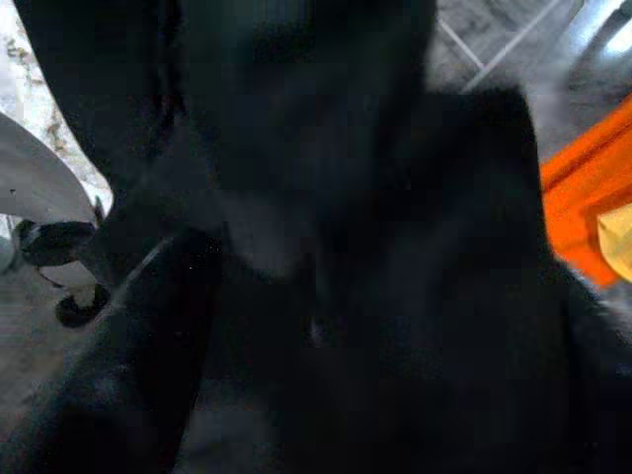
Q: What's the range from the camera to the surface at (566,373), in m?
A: 0.064
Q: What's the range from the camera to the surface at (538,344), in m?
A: 0.063
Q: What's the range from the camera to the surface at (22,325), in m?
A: 0.696
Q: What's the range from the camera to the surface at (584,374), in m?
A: 0.061
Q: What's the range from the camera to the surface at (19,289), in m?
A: 0.710
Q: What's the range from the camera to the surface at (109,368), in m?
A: 0.055
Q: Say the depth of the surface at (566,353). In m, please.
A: 0.064
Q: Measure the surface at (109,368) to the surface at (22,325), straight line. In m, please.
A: 0.819
